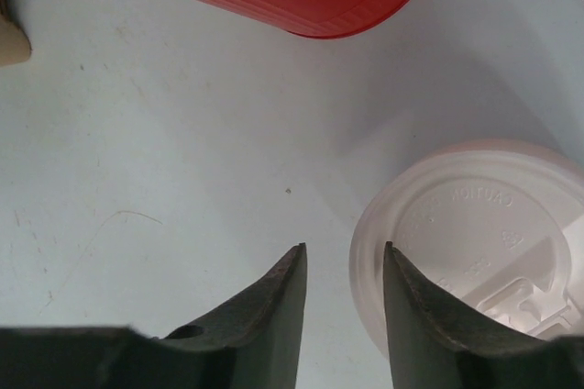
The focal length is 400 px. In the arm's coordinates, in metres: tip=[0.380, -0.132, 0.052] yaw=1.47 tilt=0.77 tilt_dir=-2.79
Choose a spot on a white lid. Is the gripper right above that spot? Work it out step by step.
White lid: pixel (497, 216)
Going straight down, the gripper lands at: (353, 246)
Error right in the image: about 0.053 m
Error up in the image: about 0.016 m
Image right, in the arm's axes = (cos(yaw), sin(yaw)) = (cos(1.47), sin(1.47)) = (0.101, 0.995)
Image up, in the arm's axes = (-sin(yaw), cos(yaw)) = (-0.995, 0.101)
Move = error right * image right + error up * image up = 0.053 * (0.101, 0.995) + 0.016 * (-0.995, 0.101) = (-0.011, 0.054) m
Goal = tip + move = (0.380, -0.132) + (-0.011, 0.054) = (0.369, -0.078) m
Distance to move = sqrt((-0.011)^2 + 0.054^2) = 0.055 m
Lined up (within 0.02 m)? 0.055 >= 0.02, so no
